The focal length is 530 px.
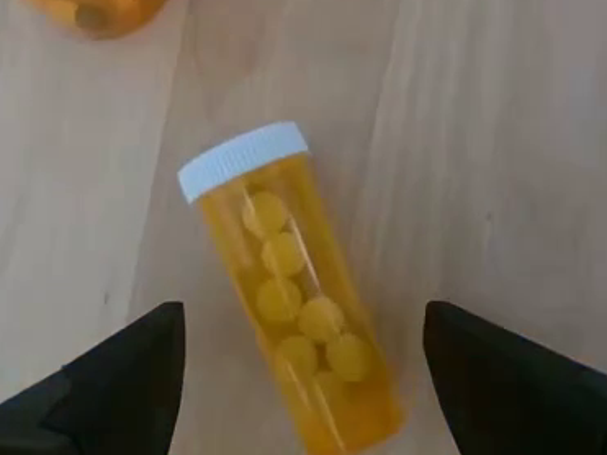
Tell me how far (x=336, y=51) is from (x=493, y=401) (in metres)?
0.078

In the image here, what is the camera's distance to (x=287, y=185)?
102mm

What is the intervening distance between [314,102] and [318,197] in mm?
24

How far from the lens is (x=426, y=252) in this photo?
0.383 feet

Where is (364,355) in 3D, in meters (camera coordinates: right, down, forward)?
(0.012, 0.026, 0.107)

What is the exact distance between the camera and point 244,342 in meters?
0.120

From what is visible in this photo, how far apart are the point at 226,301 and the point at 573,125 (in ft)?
0.272

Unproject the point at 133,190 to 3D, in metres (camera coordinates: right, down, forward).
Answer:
(-0.040, -0.009, 0.123)

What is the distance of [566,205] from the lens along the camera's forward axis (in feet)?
0.375

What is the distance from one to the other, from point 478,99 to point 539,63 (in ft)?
0.046

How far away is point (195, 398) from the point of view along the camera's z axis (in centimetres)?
12.1

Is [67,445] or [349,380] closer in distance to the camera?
[67,445]

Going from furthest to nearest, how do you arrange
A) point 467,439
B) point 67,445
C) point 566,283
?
point 566,283
point 467,439
point 67,445

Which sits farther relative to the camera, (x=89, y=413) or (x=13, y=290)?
(x=13, y=290)

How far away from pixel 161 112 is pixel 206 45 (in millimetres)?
19

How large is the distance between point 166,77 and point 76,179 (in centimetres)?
3.3

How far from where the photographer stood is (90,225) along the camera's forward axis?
0.407 ft

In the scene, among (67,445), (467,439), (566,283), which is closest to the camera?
(67,445)

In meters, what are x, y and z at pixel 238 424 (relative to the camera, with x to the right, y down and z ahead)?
(-0.015, 0.045, 0.121)

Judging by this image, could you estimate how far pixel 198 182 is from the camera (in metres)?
0.099

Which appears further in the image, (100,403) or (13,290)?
(13,290)

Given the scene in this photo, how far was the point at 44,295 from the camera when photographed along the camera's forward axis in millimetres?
125

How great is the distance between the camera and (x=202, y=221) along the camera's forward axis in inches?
4.78
